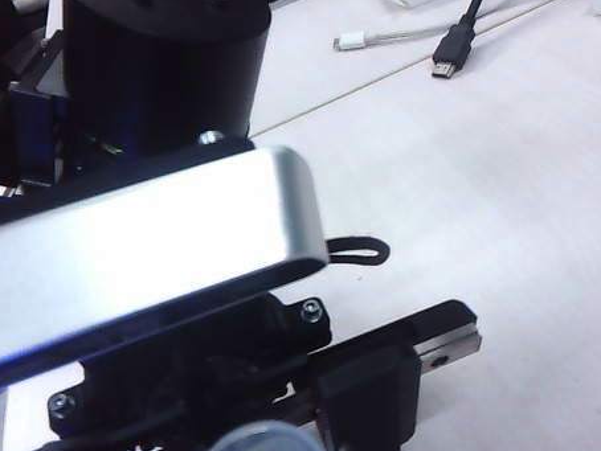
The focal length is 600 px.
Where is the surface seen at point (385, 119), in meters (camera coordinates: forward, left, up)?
(0.378, -0.054, 0.067)

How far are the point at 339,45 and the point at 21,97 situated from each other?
31.3 centimetres

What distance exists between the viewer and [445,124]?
35.4 centimetres

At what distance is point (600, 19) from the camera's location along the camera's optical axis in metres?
0.377

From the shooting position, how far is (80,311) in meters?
0.098

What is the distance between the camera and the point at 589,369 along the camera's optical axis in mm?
223

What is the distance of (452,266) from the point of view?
0.279 m

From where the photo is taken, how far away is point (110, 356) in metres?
0.164

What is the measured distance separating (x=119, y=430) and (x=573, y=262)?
19.6 cm

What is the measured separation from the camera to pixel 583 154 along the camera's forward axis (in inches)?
11.85

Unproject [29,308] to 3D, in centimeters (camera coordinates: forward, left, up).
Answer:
(9.7, 4.2, -1.3)

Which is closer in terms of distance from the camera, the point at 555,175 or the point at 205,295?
the point at 205,295

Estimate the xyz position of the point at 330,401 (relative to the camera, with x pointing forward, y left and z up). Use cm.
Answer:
(15.6, -0.8, -4.6)

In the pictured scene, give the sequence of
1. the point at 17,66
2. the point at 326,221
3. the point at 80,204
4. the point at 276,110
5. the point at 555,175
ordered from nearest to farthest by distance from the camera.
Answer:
the point at 80,204 < the point at 555,175 < the point at 326,221 < the point at 276,110 < the point at 17,66

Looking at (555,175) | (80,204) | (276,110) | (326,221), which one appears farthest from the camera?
(276,110)

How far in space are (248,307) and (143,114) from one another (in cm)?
6.2

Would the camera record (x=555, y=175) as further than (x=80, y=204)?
Yes

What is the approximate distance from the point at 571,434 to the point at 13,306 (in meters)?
0.190

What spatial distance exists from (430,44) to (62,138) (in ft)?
0.997

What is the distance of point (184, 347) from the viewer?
170mm

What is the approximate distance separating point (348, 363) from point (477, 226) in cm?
15.1

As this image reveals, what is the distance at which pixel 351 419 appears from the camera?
157 mm

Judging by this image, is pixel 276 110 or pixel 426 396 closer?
pixel 426 396
